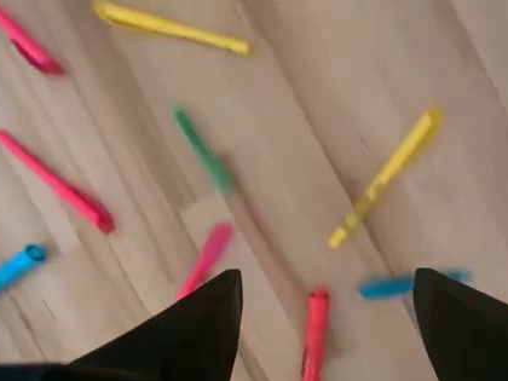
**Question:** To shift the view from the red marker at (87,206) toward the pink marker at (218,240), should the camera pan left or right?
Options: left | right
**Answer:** right

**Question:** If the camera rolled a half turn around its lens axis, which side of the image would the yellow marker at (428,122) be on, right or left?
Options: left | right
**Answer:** left

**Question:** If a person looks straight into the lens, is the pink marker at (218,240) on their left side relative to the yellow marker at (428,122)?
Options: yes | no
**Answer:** no

